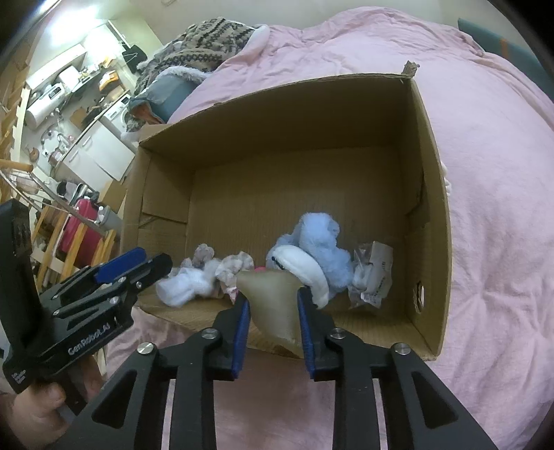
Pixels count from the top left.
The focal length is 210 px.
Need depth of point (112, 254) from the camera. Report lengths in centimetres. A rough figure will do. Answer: Approx. 133 centimetres.
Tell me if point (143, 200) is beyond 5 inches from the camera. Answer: Yep.
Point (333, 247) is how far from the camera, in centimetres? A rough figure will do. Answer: Approx. 15 centimetres.
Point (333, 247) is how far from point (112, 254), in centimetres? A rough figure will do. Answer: Approx. 178 centimetres.
